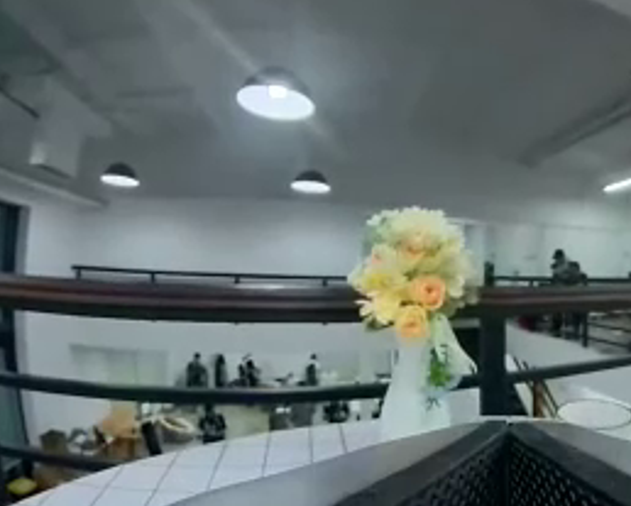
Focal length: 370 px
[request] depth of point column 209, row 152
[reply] 524.5 centimeters from the camera.
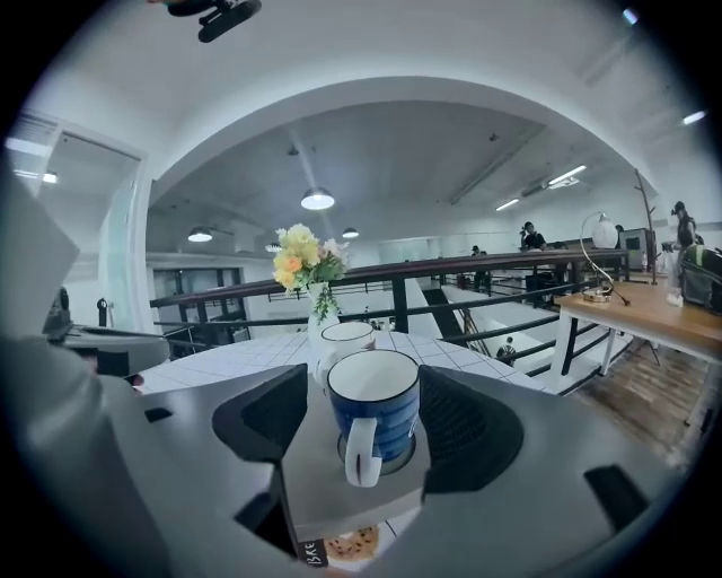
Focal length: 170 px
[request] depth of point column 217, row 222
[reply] 344.1 centimeters from the camera.
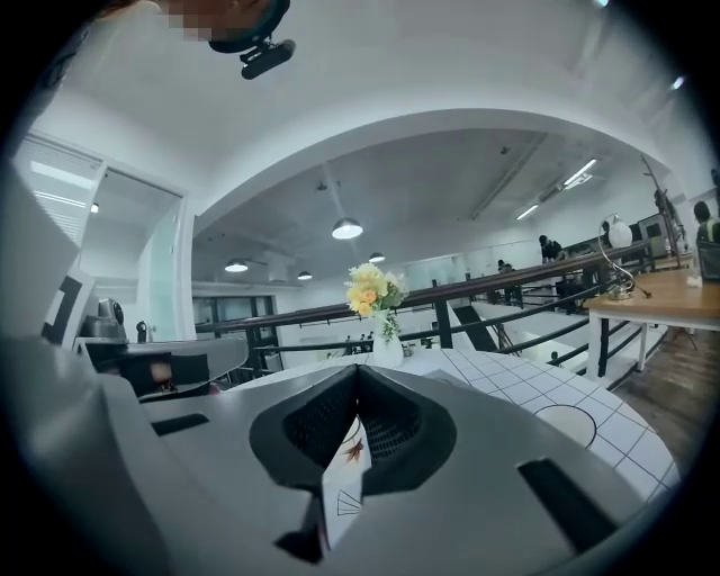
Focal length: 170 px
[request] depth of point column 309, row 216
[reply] 361.5 centimeters from the camera.
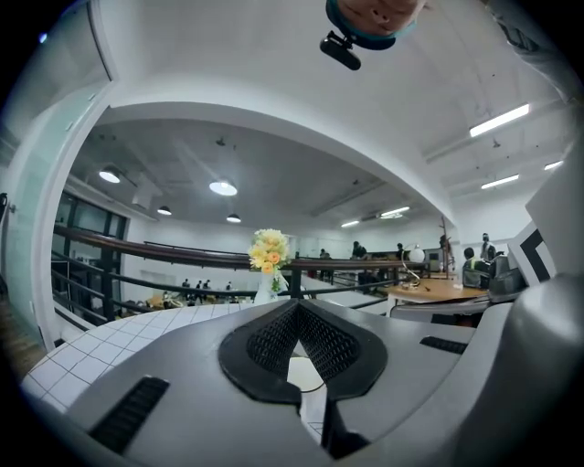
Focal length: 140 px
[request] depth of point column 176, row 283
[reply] 410.0 centimeters from the camera.
